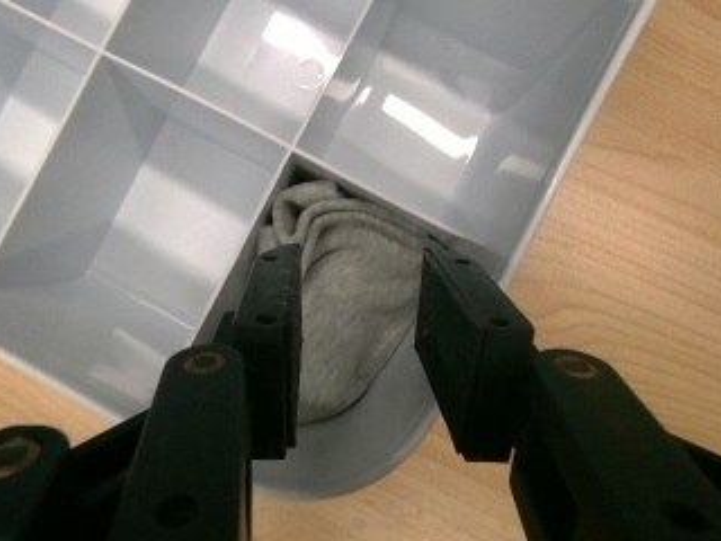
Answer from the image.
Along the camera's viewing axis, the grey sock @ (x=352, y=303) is 6.2 inches out.
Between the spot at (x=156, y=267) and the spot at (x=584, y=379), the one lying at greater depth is the spot at (x=156, y=267).
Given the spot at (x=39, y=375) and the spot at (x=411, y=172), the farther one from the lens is the spot at (x=411, y=172).
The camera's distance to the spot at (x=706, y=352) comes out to 7.8 inches.
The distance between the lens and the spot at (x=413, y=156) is 7.5 inches.
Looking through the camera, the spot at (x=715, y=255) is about 7.8 inches away.
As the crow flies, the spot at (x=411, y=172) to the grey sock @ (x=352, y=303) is 2.5 inches.
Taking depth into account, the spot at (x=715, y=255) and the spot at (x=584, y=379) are 6.7 inches apart.
